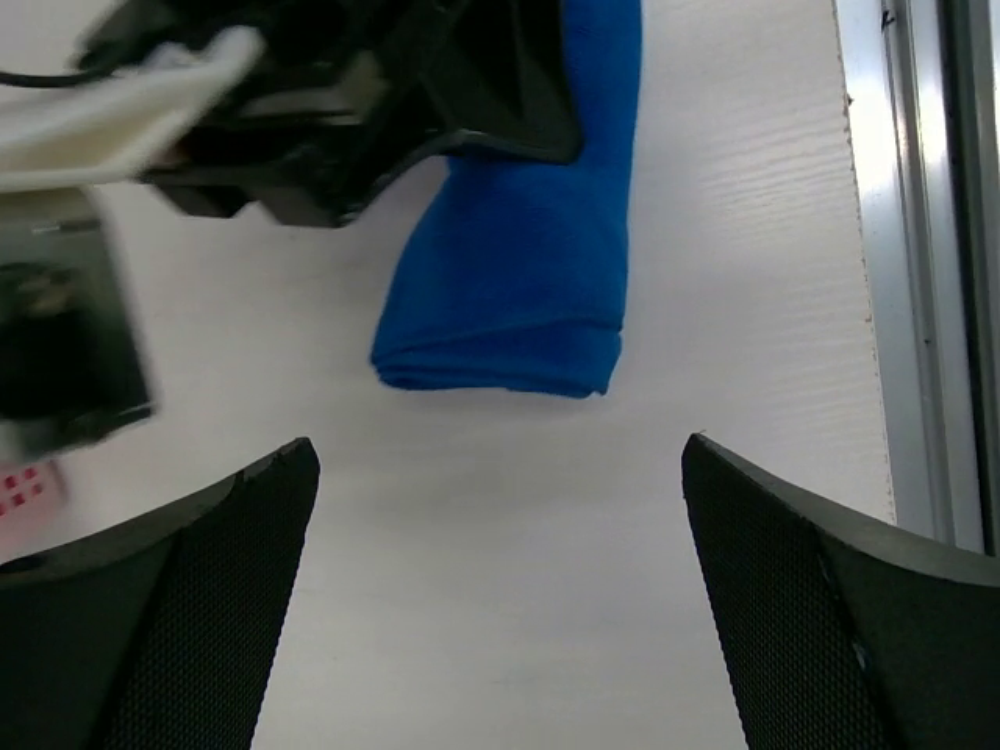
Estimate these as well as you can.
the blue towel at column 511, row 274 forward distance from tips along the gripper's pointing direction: 5cm
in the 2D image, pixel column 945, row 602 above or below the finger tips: below
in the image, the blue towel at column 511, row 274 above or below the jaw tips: above
